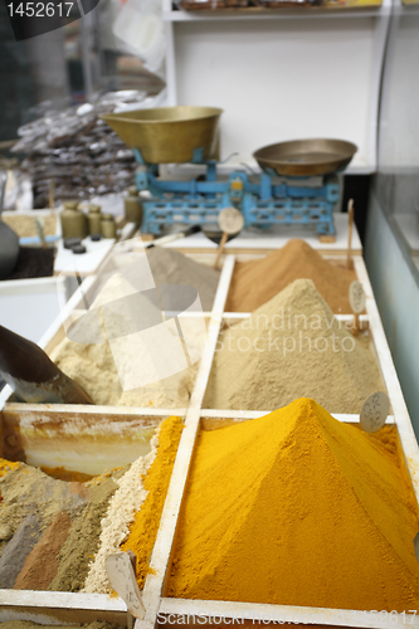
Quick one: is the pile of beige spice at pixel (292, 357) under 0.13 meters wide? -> no
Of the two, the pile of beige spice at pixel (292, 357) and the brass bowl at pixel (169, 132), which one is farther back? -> the brass bowl
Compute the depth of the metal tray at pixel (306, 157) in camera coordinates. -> about 193.4 centimeters
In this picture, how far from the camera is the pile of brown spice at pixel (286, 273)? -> about 153.7 centimeters
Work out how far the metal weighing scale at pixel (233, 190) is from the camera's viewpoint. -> about 182.8 centimeters
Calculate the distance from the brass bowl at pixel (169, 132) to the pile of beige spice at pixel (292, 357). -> about 70.5 centimeters
